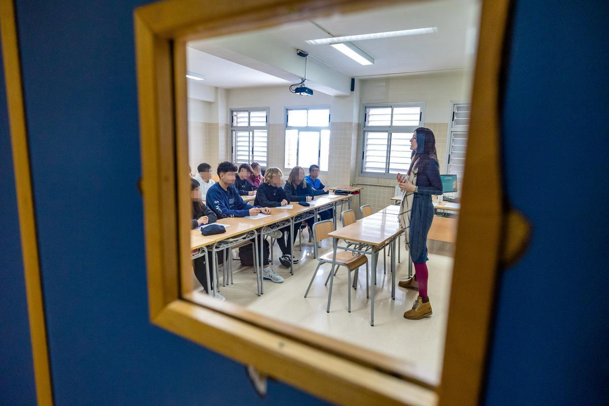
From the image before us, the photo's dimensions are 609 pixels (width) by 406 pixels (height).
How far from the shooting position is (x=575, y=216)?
0.41 metres

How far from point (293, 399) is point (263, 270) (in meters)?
3.22

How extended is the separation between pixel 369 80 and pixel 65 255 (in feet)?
22.6

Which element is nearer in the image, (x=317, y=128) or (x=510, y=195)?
(x=510, y=195)

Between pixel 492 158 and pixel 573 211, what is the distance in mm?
119

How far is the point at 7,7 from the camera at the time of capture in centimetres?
102

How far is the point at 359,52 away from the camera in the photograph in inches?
192

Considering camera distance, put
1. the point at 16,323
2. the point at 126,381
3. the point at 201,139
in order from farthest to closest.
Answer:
the point at 201,139
the point at 16,323
the point at 126,381

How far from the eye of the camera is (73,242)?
103 cm

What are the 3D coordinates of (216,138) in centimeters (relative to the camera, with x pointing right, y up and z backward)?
(-253, 185, -916)

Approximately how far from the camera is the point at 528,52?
0.41 metres

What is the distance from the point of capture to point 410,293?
359 cm

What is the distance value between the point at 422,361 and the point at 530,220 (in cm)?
237

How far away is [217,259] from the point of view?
358 centimetres

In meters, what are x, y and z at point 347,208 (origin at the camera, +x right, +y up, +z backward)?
(0.95, -0.12, -6.96)

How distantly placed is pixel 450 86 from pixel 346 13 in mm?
6484

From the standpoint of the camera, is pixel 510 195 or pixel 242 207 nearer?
pixel 510 195

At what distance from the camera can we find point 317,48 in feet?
16.4

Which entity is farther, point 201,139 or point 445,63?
point 201,139

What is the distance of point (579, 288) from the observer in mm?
418

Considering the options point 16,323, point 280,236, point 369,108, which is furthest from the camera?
point 369,108

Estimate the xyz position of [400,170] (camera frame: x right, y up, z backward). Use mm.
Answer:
(2076, 707, -6852)

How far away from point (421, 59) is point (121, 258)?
5.63 meters
